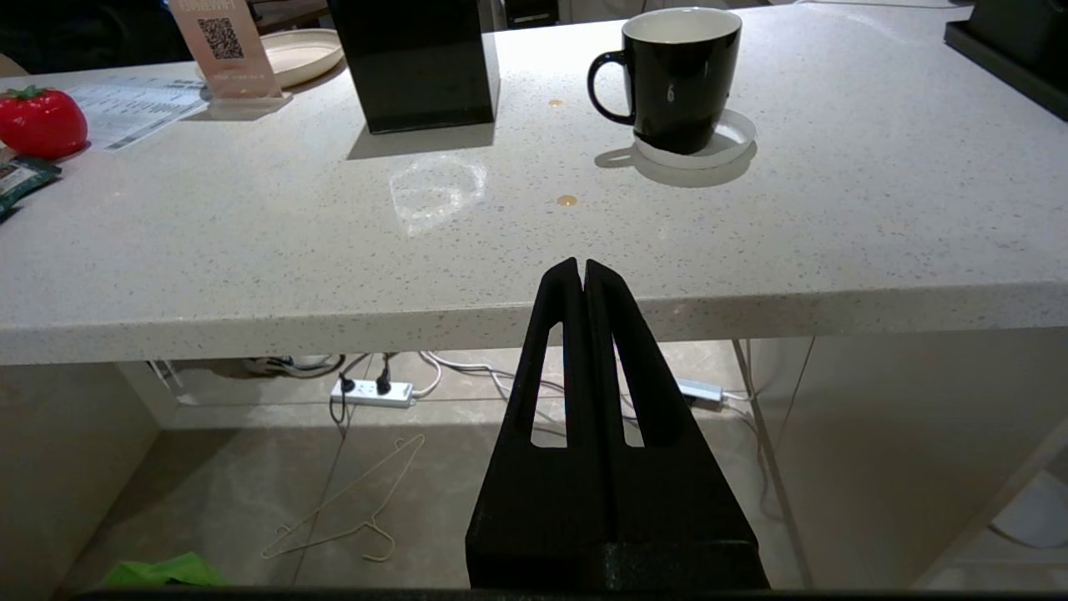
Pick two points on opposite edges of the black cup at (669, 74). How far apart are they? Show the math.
Real size ≈ 10.8 cm
Edges: (597, 58), (730, 88)
Size in the image = sqrt((730 - 597)^2 + (88 - 58)^2) = 136 px
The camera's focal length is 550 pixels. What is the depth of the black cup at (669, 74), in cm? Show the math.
Distance = focal length * real size / size in the image = 550 * 10.8 / 136 = 43.7 cm
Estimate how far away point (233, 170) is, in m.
0.50
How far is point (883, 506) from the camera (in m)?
0.68
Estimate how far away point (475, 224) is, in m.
0.41
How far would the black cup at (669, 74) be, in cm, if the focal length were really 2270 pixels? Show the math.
Distance = focal length * real size / size in the image = 2270 * 10.8 / 136 = 180.3 cm
